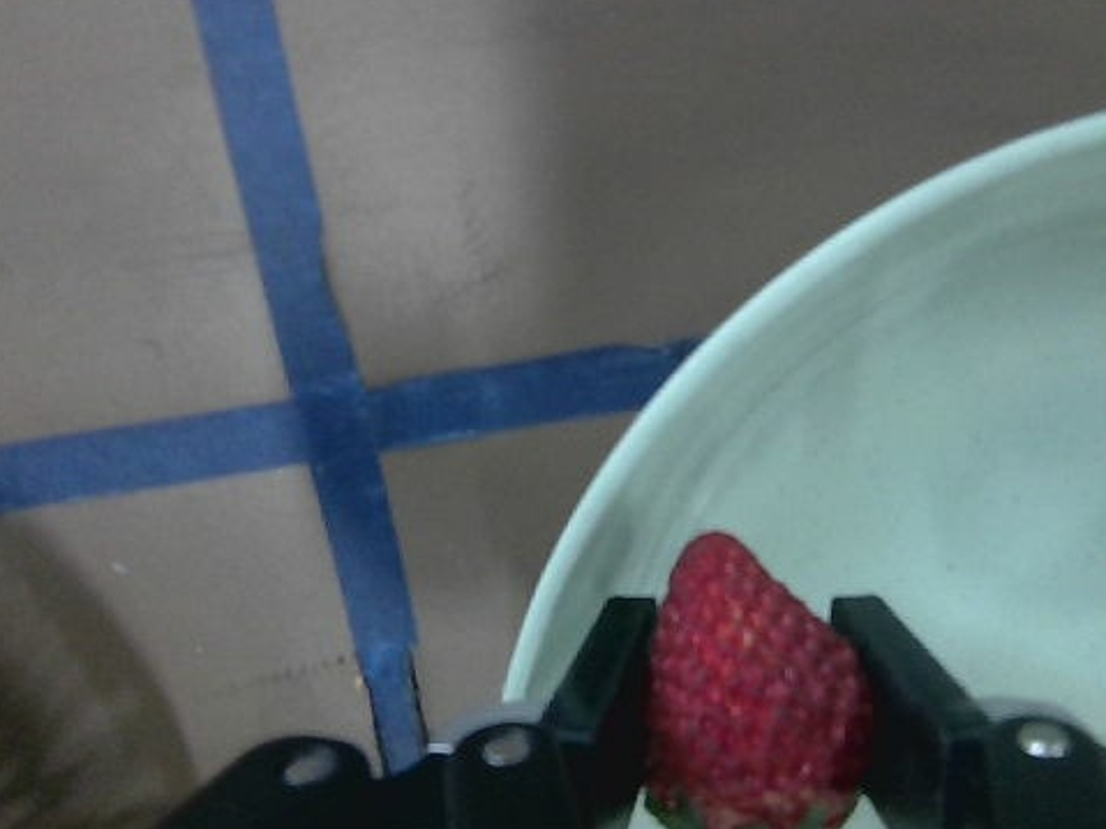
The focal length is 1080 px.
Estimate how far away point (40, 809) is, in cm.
16.8
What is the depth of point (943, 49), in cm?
14.6
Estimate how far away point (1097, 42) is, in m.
0.149
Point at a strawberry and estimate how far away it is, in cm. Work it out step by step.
Pixel: (760, 693)
Endpoints: (652, 694), (869, 700)
Span in the image = √((869 − 652)² + (700 − 694)²) = 217 px
Actual span ≈ 2.6 cm
Depth = focal length × actual span ÷ span in the image = 1080 × 2.6 ÷ 217 = 12.9 cm
